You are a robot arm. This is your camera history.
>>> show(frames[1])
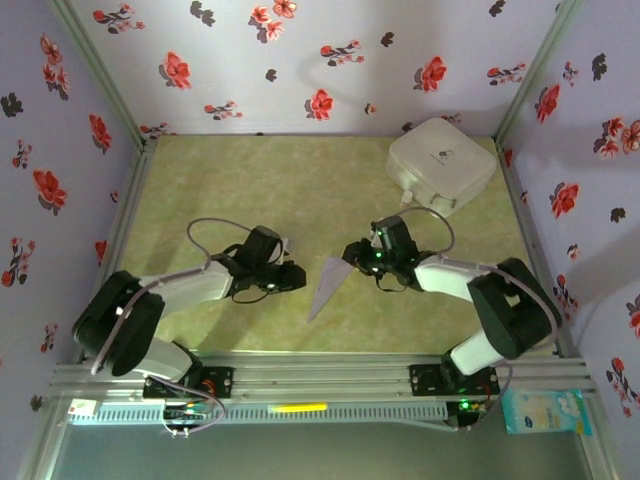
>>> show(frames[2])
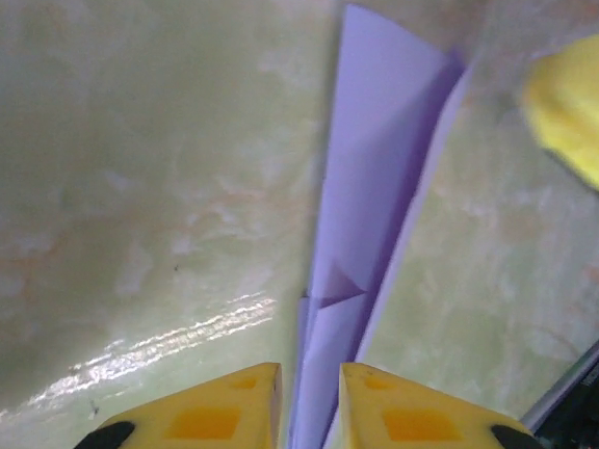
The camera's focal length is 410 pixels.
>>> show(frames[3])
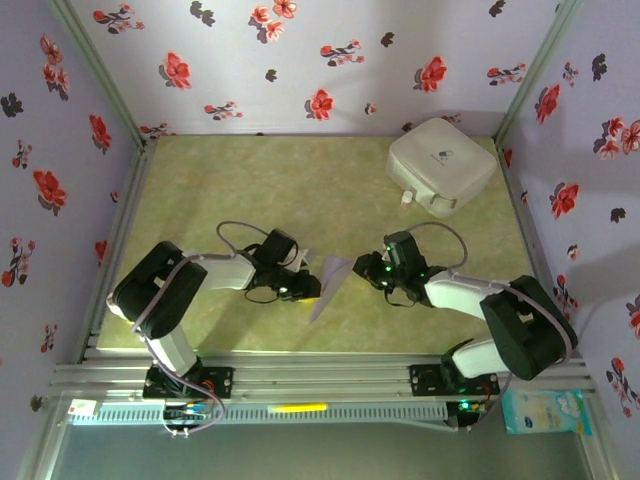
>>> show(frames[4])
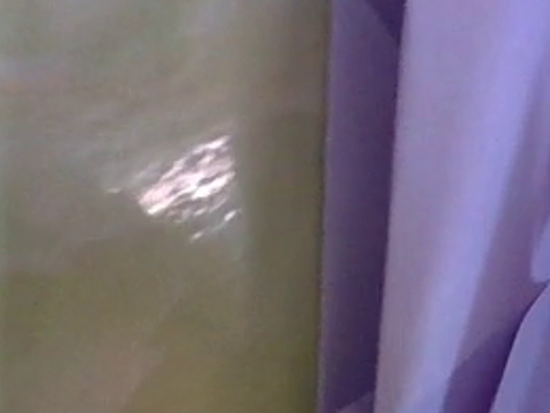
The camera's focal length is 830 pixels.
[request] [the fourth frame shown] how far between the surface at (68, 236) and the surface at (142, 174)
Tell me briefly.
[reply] That's roughly 8 mm.
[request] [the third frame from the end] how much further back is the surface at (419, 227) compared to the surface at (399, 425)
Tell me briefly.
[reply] Roughly 116 mm.
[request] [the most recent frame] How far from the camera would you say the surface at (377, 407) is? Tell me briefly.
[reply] I'd say 90 mm.
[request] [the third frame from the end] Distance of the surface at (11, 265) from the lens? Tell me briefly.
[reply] I'd say 94 mm.
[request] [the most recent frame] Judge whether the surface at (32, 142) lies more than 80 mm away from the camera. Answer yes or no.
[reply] no
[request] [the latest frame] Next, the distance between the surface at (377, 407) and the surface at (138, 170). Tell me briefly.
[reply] The distance is about 39 mm.
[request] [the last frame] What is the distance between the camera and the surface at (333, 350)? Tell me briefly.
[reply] I'd estimate 87 mm.
